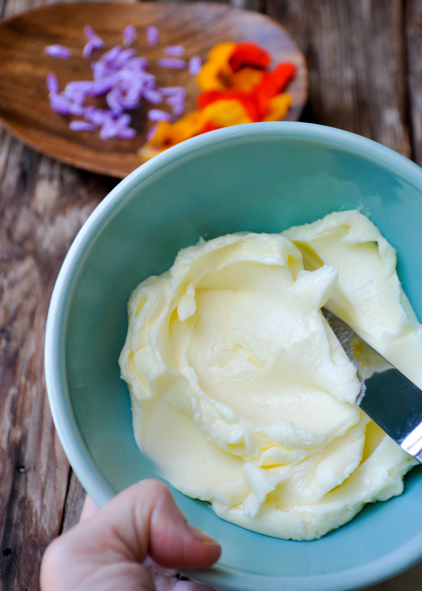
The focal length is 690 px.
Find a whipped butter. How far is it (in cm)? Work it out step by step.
Location: (270, 374)
Edges: (254, 530), (285, 232)
Apparent size = sqrt((285 - 254)^2 + (530 - 232)^2) = 300 px
Real size ≈ 10.0 cm
Distance = focal length * real size / apparent size = 690 * 10.0 / 300 = 23.0 cm
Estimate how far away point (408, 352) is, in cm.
22.5
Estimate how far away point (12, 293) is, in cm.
29.0
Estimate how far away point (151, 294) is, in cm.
23.5
